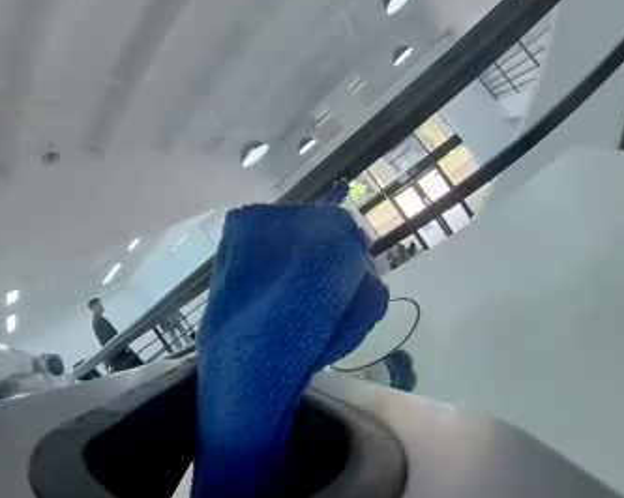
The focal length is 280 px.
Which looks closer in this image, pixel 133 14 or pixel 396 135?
pixel 396 135

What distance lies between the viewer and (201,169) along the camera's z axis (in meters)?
5.55

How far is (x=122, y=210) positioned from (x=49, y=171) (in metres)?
1.33

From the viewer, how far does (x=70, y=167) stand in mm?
3005

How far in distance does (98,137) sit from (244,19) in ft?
9.34

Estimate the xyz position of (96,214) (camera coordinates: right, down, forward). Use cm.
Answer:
(-317.8, -49.3, 340.1)

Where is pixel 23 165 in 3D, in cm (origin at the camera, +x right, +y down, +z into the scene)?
(-366.1, -107.0, 233.9)

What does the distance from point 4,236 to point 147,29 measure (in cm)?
321.3

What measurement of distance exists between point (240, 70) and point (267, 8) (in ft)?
3.78

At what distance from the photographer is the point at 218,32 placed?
325.7 cm

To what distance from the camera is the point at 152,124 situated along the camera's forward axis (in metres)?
3.86

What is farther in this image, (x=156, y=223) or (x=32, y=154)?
(x=156, y=223)

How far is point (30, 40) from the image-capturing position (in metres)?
1.37

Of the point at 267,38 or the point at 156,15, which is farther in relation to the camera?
the point at 267,38

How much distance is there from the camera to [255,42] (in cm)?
391.8

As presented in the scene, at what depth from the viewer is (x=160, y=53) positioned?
9.395ft

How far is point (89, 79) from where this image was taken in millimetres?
2306

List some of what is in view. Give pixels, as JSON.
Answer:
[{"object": "blue cloth", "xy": [270, 311]}]
